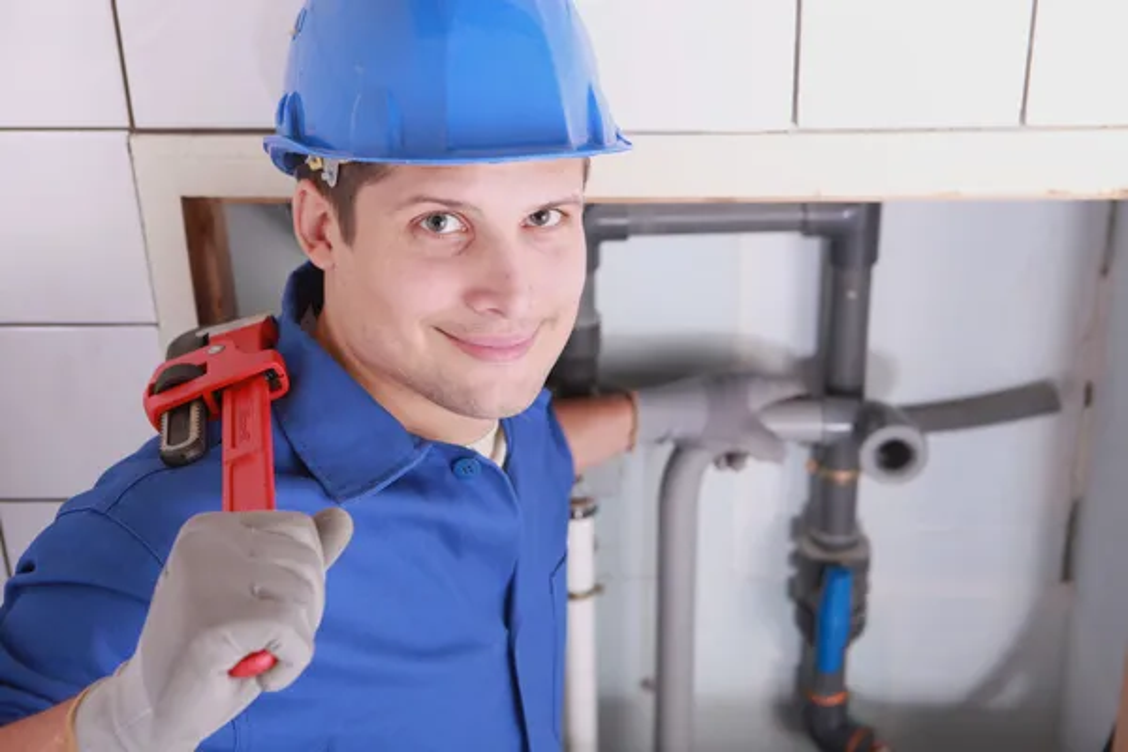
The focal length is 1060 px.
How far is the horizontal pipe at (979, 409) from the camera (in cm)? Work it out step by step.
Endpoints: (909, 417), (1059, 390)
Actual size ≈ 19.6 cm
Size in the image = sqrt((1059 - 909)^2 + (417 - 390)^2) = 152 px
Distance = focal length * actual size / size in the image = 1060 * 19.6 / 152 = 136.7 cm
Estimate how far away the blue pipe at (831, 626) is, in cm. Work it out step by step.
Endpoints: (838, 565), (829, 674)
Actual size ≈ 14.4 cm
Size in the image = sqrt((838 - 829)^2 + (674 - 565)^2) = 109 px
Distance = focal length * actual size / size in the image = 1060 * 14.4 / 109 = 140.0 cm
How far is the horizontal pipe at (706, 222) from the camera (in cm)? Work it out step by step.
Endpoints: (585, 222), (855, 217)
Actual size ≈ 31.7 cm
Size in the image = sqrt((855 - 585)^2 + (222 - 217)^2) = 270 px
Distance = focal length * actual size / size in the image = 1060 * 31.7 / 270 = 124.5 cm
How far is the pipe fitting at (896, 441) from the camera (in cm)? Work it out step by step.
Endpoints: (891, 405), (891, 482)
Actual size ≈ 9.5 cm
Size in the image = 482 - 405 = 77 px
Distance = focal length * actual size / size in the image = 1060 * 9.5 / 77 = 130.8 cm
